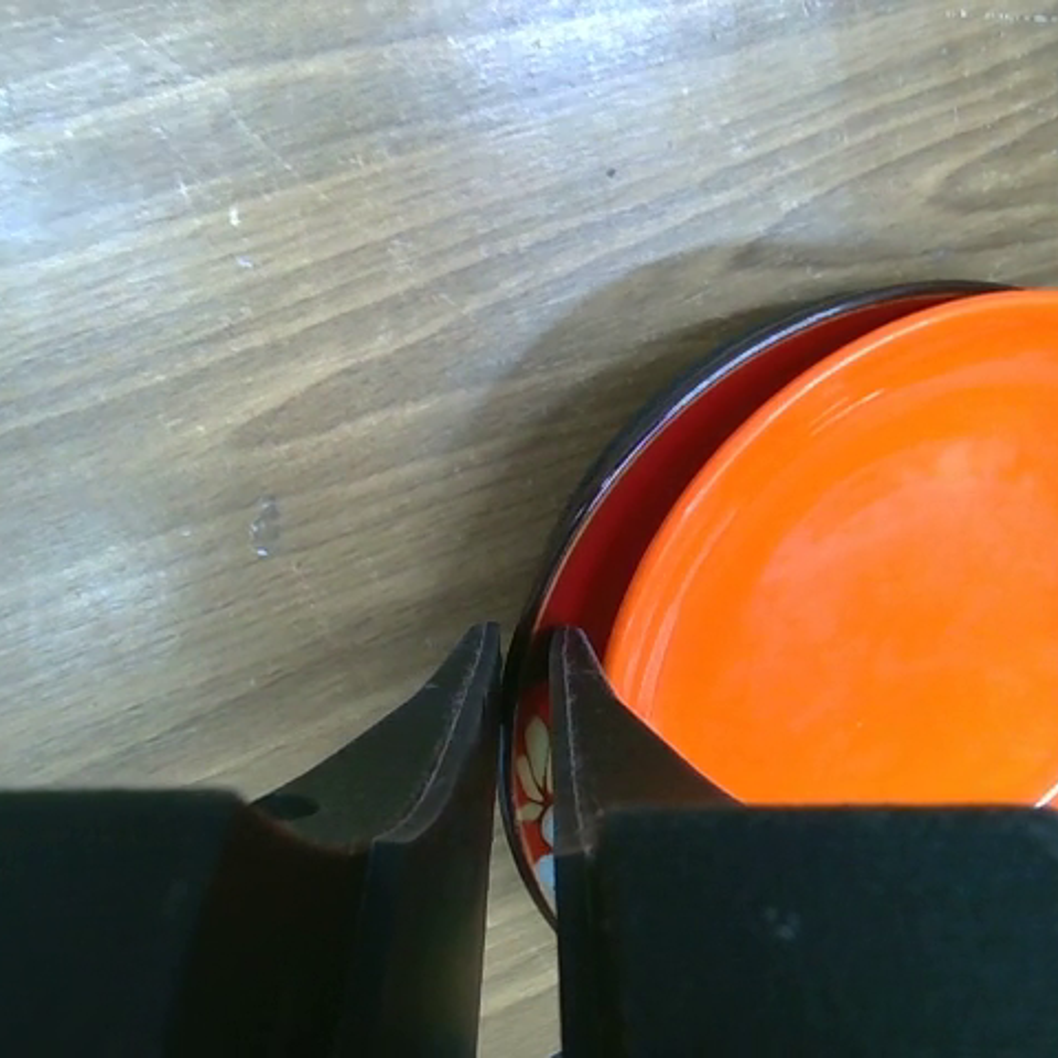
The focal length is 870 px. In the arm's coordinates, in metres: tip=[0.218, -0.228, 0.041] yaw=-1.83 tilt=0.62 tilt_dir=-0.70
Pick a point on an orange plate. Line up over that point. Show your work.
Orange plate: at (962, 578)
Where the gripper would land: (491, 589)
Gap right in the picture ≈ 0.093 m
Gap up in the picture ≈ 0.001 m
Picture right, in the arm's axes = (cos(yaw), sin(yaw)) = (cos(-1.83), sin(-1.83)) = (-0.256, -0.967)
Picture up, in the arm's axes = (-sin(yaw), cos(yaw)) = (0.967, -0.256)
Move = gap right · picture right + gap up · picture up = 0.093 · (-0.256, -0.967) + 0.001 · (0.967, -0.256) = (-0.023, -0.090) m
Goal = tip + move = (0.218, -0.228) + (-0.023, -0.090) = (0.195, -0.318) m
Length of the move = √((-0.023)² + (-0.090)²) = 0.093 m
Lined up to begin with (within 0.02 m)? 0.093 ≥ 0.02, so no
